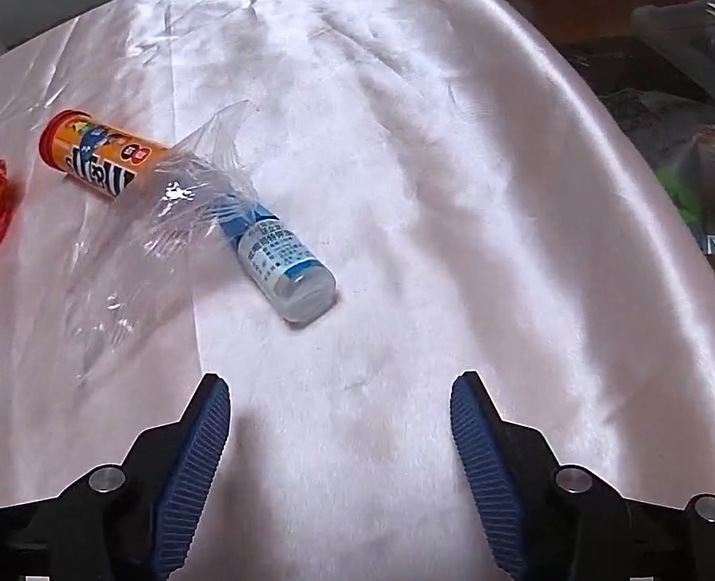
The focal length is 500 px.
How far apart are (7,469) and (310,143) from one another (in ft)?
0.566

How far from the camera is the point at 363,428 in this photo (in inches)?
5.17

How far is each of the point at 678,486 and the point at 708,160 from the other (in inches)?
10.02

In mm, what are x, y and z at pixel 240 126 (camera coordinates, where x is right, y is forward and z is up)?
(-51, 204, 72)

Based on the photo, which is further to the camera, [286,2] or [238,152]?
[286,2]

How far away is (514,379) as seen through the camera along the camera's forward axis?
0.427 ft

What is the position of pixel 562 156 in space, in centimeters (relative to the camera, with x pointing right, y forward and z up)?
(7.0, 15.2, 4.4)

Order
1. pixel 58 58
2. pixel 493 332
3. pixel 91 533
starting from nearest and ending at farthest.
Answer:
pixel 91 533 < pixel 493 332 < pixel 58 58

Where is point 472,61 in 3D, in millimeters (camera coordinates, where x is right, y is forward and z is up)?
(50, 191, 97)

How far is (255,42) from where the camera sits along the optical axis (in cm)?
24.1

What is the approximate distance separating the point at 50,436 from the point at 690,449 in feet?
0.636

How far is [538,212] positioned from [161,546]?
139 mm

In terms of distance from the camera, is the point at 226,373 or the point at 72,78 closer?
the point at 226,373

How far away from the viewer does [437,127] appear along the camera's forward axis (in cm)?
18.1

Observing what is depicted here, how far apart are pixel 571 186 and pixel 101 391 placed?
16.9 centimetres

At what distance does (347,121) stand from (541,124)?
0.078m

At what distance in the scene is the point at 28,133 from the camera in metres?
0.242

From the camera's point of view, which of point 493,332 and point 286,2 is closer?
point 493,332

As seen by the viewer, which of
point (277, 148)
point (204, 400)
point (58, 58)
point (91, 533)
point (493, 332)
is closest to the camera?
point (91, 533)

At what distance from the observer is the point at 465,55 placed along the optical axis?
194mm

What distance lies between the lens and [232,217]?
0.518 ft

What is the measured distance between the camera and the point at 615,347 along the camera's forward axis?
0.122 metres

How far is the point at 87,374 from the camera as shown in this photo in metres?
0.152
